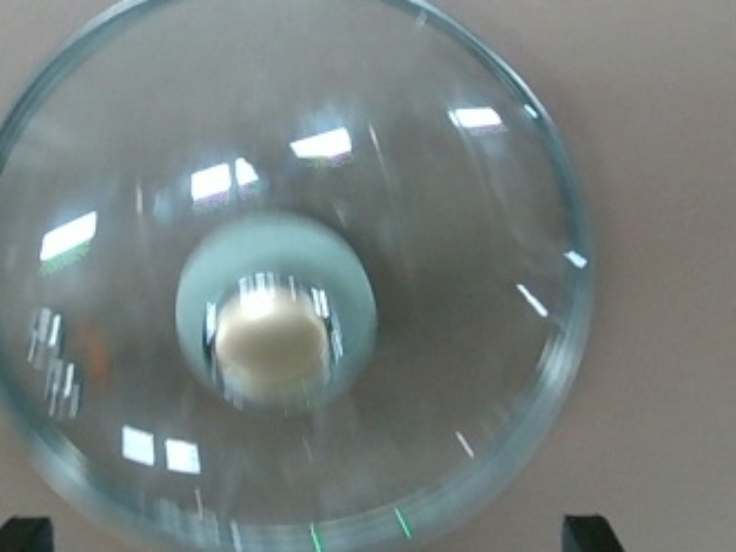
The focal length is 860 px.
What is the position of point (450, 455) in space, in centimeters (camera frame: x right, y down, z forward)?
(3.4, 7.3, 36.2)

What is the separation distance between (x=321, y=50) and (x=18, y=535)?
0.697 ft

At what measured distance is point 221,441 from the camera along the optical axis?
0.353 metres

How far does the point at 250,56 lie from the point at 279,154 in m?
0.038

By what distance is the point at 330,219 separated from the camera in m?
0.330

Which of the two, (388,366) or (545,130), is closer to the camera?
(545,130)

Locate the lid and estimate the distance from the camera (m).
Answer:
[281,268], 0.318 m

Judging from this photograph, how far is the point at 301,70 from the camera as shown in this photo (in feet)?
1.025

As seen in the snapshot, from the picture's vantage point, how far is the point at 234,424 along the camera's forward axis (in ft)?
1.152

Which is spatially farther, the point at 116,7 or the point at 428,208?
the point at 428,208

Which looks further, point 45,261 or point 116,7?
point 45,261

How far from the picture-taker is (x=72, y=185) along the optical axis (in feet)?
1.046

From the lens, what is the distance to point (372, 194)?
1.076 ft

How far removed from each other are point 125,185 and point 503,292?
151 mm

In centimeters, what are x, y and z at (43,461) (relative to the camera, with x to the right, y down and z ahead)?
(-13.0, 7.4, 35.0)

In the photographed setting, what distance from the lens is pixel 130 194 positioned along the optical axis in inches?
12.66

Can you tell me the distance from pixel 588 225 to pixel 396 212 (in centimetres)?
7.6

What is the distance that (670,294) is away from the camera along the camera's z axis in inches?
13.71
